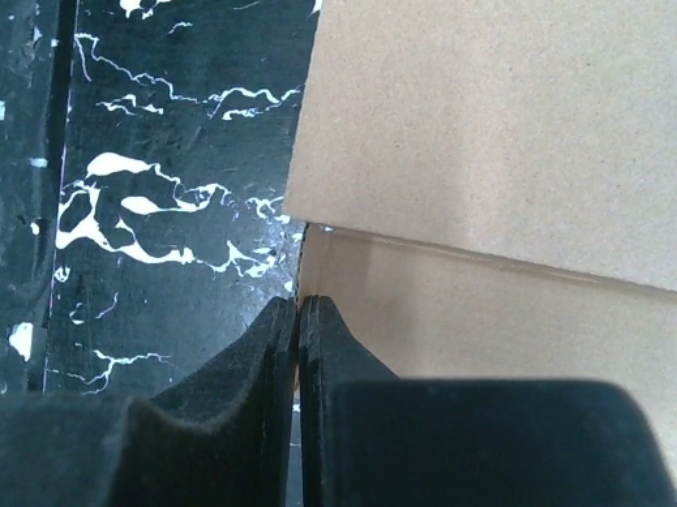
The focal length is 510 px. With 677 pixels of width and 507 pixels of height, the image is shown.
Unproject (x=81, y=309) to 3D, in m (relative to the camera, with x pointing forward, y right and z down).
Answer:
(0.198, -0.101, 0.022)

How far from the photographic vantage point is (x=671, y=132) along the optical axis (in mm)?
124

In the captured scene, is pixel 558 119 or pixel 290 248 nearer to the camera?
pixel 558 119

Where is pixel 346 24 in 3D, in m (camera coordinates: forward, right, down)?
(0.125, 0.002, -0.056)

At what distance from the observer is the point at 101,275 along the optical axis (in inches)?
7.74

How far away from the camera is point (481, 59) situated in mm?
125

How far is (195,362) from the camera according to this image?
19.2 cm

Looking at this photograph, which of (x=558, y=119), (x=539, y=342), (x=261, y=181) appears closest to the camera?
(x=558, y=119)

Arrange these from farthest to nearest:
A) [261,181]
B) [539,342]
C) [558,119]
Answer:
[261,181] → [539,342] → [558,119]

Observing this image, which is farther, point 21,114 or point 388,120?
point 21,114

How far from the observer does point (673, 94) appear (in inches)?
4.87

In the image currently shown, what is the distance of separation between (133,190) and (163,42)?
0.058m

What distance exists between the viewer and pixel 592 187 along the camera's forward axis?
0.411ft

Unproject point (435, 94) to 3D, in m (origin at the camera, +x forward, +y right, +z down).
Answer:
(0.126, 0.024, -0.039)

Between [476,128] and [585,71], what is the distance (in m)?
0.029

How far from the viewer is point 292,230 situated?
18.6cm

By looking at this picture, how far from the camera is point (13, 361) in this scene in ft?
0.672

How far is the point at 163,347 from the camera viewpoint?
0.193 metres

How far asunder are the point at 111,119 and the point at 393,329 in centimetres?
13.3

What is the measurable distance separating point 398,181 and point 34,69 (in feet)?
0.551

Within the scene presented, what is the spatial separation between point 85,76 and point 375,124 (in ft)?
0.441
